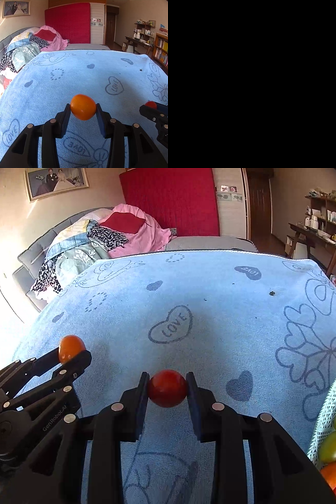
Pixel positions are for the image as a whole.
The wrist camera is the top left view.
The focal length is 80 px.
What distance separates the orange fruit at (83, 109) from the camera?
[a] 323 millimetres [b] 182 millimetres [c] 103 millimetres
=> c
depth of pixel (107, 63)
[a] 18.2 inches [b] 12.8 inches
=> b
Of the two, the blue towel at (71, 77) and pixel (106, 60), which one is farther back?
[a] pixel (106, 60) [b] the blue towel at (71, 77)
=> a
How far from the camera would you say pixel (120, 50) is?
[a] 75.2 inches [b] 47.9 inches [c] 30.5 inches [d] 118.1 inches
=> d
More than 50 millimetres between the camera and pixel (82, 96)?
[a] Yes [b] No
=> a
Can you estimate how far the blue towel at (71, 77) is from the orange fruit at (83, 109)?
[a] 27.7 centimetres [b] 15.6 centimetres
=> b
